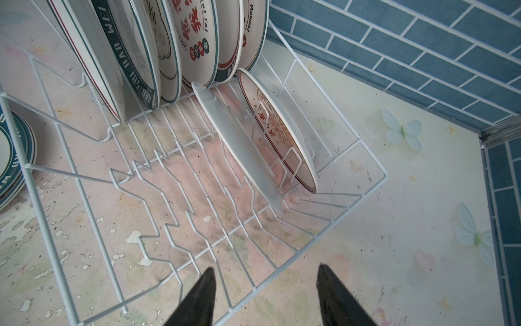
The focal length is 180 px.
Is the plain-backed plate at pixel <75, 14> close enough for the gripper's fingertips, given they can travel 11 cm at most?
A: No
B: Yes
A
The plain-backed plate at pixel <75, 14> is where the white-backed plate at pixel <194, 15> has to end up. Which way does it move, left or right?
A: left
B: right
A
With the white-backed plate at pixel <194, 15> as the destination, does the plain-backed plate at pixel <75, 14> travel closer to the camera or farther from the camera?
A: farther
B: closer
A
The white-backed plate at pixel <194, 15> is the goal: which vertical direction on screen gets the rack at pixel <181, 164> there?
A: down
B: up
B
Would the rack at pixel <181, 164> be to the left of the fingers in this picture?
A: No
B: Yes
B
